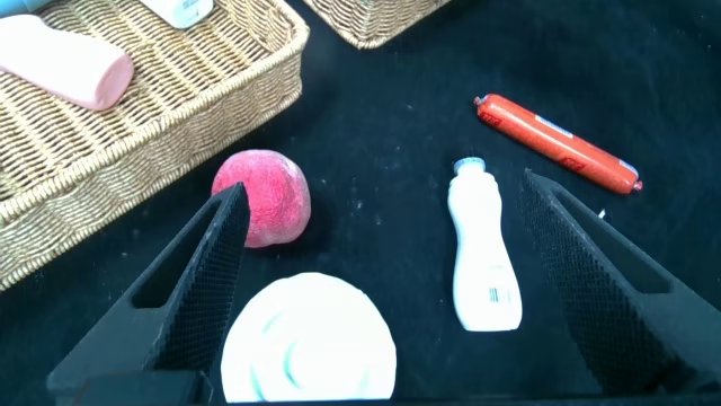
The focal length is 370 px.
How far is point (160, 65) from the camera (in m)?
0.317
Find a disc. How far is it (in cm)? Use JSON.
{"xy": [306, 345], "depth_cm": 23.4}
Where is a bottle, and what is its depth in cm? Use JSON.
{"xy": [482, 259], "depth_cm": 26.5}
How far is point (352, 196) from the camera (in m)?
0.302
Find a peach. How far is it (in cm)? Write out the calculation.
Location: (265, 197)
Edges: (237, 153), (294, 239)
Apparent span = sqrt((294 - 237)^2 + (239 - 153)^2) = 103 px
True span: about 6.8 cm
Depth = focal length * true span / apparent span = 370 * 6.8 / 103 = 24.4 cm
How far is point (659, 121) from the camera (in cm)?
40.4
